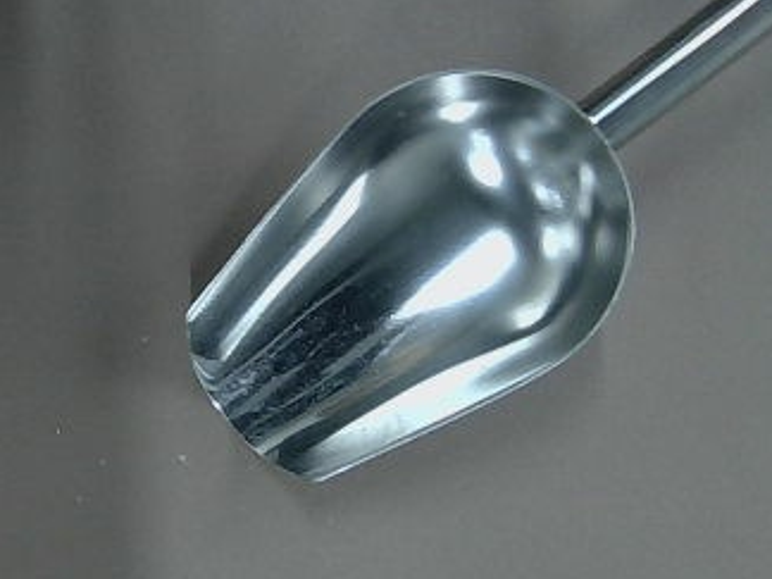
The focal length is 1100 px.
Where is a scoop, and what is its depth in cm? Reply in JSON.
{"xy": [418, 277], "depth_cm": 35.1}
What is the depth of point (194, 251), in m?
0.378
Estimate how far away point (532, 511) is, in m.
0.372
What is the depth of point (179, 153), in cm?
37.8
